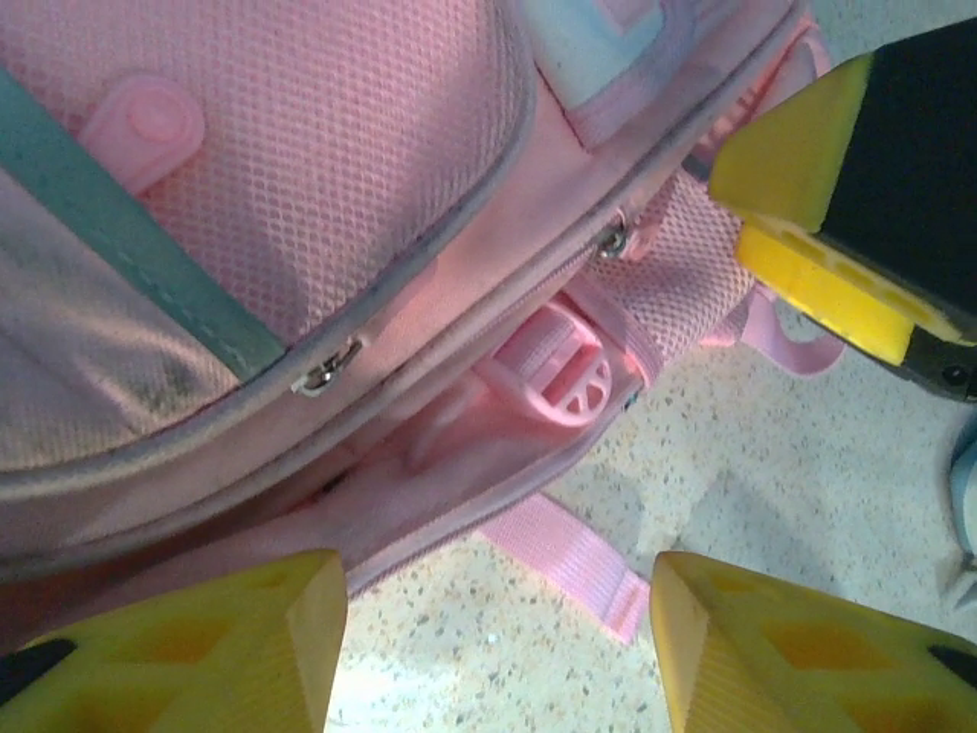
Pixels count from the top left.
<question>Please report the distance between the lens and the pink buckle located at (x=557, y=374). I need it in cm. No need to be exact. Don't use digits.</question>
<answer>seventeen centimetres</answer>
<question>Must the end effector translate rightward to align with the pink buckle located at (x=557, y=374)? True or false?</question>
<answer>true</answer>
